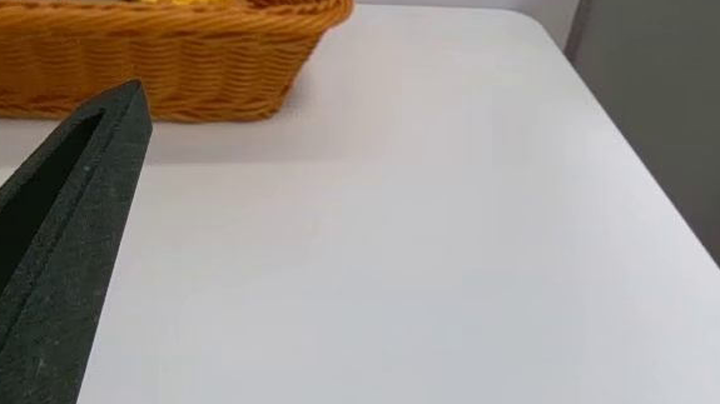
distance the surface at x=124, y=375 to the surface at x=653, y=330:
248 millimetres
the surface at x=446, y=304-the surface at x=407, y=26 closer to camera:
The surface at x=446, y=304
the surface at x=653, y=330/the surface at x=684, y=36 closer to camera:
The surface at x=653, y=330
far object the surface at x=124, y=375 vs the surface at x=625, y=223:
The surface at x=625, y=223
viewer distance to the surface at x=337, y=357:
365 millimetres
